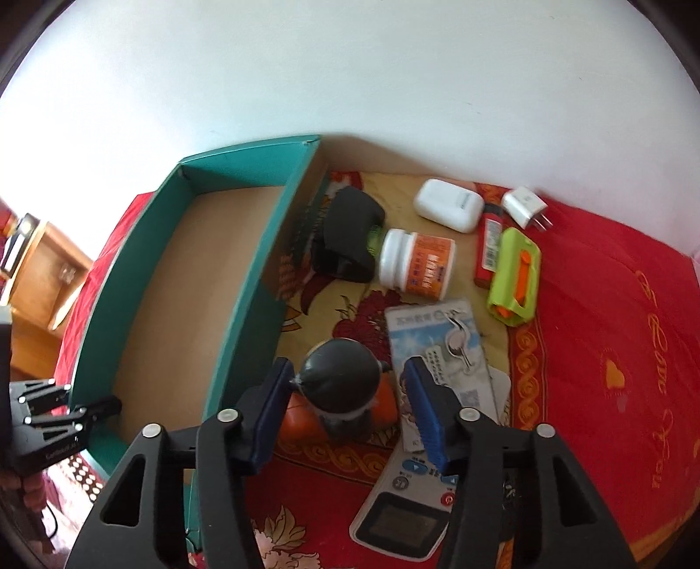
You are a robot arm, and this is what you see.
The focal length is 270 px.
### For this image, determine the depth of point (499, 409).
I'd estimate 5.2 in.

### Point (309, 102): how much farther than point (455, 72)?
About 2.1 in.

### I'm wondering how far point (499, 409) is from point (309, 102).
10.8 in or so.

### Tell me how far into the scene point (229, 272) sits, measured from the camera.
The depth is 8.7 in.

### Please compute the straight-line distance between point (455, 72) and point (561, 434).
roughly 10.7 in

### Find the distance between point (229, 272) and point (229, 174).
I get 4.6 in.

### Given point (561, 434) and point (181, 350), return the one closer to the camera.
Point (561, 434) is in front.

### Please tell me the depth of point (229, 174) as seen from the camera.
Roughly 9.9 in from the viewpoint.

